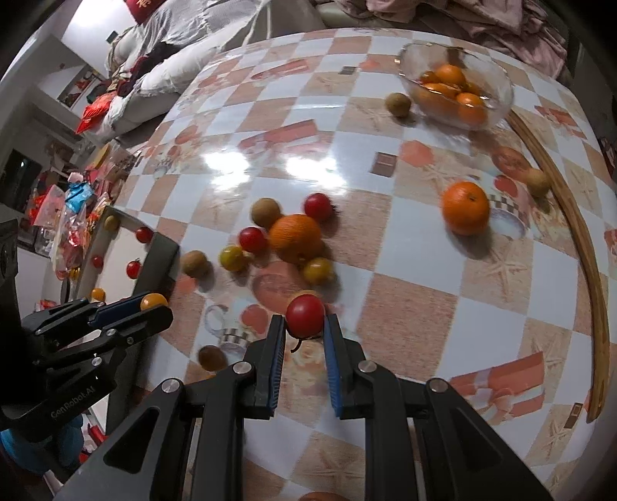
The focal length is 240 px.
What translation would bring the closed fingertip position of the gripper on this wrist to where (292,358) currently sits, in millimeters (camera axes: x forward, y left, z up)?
(37, 9, -34)

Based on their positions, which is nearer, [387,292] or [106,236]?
[387,292]

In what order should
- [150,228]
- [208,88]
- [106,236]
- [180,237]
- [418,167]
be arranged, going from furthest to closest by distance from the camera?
[208,88] → [106,236] → [180,237] → [150,228] → [418,167]

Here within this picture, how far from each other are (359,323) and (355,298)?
0.059 ft

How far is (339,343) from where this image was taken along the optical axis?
0.298ft

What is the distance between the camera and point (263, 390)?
68 mm

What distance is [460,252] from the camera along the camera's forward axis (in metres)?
0.145

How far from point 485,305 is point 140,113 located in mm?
2166

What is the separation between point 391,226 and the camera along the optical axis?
168 millimetres

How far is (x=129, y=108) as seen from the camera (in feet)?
3.780

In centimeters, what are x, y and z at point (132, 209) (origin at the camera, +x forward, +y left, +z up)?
(30.1, 27.4, 8.5)

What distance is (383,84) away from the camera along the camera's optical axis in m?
0.207

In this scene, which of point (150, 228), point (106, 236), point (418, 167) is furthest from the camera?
point (106, 236)

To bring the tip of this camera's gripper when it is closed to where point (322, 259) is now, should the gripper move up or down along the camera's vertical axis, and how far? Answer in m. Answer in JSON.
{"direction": "up", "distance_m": 0.039}

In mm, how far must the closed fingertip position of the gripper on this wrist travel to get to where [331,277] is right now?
55

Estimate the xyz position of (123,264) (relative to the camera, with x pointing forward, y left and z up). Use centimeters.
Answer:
(26.3, 25.0, -0.3)

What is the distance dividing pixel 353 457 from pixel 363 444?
15 mm

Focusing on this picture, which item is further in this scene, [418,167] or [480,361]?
[418,167]

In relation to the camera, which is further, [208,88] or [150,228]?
[208,88]

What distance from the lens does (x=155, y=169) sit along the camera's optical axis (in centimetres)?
30.5

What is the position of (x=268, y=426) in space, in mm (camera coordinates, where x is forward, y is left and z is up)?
(156, 27, -131)

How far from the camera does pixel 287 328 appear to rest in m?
0.123

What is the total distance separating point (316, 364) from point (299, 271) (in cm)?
7.1

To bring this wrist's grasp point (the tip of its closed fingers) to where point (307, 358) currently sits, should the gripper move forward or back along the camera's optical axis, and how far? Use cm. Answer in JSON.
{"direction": "forward", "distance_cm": 3.4}

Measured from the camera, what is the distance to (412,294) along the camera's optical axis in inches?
5.95

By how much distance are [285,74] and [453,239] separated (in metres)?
0.315

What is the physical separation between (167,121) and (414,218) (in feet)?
1.530
